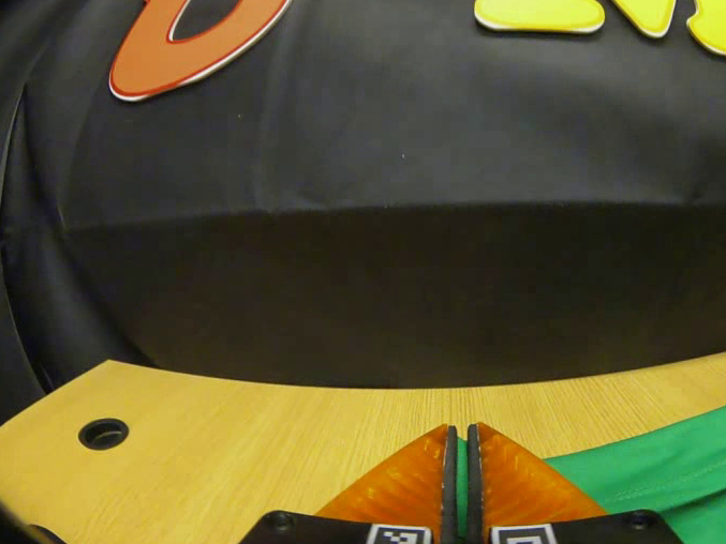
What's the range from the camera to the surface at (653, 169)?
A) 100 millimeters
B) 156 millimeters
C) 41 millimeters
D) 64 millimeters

B)

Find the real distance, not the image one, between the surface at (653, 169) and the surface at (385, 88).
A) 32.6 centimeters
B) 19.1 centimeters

B)

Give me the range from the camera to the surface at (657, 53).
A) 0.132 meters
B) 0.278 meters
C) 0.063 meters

A)

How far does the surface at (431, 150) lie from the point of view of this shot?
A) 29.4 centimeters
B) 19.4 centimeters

B)

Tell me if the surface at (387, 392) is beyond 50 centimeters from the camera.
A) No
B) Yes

A)

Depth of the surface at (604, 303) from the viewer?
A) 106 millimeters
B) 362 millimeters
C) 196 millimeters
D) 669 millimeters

C)

